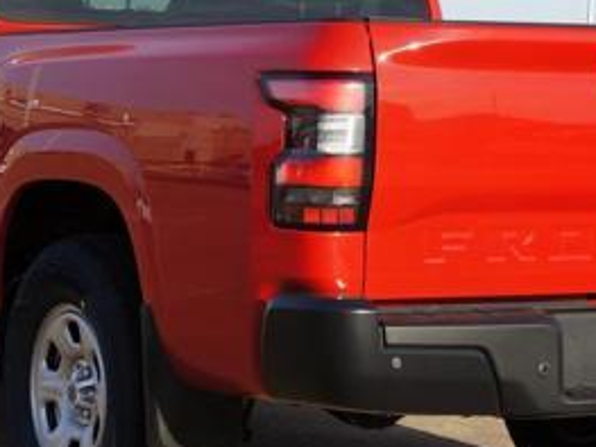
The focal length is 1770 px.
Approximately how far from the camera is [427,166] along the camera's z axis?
407 cm

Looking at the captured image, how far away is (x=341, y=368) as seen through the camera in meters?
4.00

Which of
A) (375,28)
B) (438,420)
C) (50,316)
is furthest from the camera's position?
(438,420)

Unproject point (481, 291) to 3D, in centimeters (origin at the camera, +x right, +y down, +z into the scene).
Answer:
(43, 16, 420)

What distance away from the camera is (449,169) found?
13.4 ft

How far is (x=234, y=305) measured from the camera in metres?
4.20

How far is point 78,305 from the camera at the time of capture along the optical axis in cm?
491

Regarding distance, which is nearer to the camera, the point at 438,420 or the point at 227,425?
the point at 227,425

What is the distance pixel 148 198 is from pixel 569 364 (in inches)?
44.6

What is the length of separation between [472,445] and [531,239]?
2544 mm

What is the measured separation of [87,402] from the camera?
4.99 m

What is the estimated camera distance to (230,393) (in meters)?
4.34

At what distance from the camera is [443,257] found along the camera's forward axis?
4.14 metres

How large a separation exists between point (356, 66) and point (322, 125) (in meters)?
0.15

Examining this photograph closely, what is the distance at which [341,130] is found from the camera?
13.1ft

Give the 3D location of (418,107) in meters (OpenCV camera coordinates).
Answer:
(0.27, -0.26, 4.05)

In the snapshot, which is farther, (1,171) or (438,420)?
(438,420)

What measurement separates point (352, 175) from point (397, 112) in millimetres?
181

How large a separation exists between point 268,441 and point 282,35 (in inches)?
108

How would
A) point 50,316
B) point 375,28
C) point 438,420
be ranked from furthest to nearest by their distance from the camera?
point 438,420
point 50,316
point 375,28

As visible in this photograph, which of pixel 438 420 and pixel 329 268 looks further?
pixel 438 420

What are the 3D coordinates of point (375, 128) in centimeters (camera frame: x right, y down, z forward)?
(17, -21, 400)

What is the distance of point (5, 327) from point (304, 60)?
175cm
